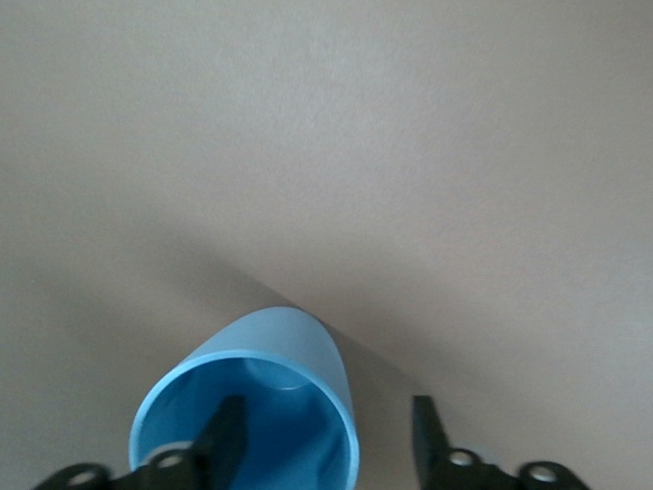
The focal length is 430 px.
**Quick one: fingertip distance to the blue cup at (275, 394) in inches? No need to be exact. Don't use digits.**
Three inches

